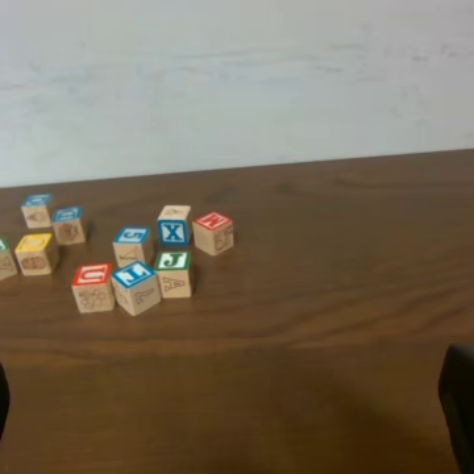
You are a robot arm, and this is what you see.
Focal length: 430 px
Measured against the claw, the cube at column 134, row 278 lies left.
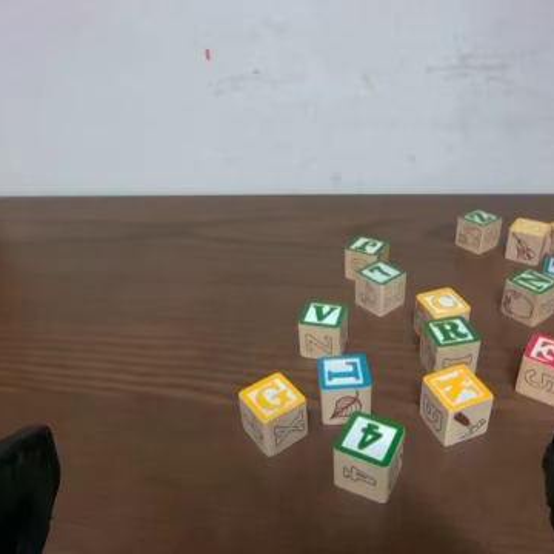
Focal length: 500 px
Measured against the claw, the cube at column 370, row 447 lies right.
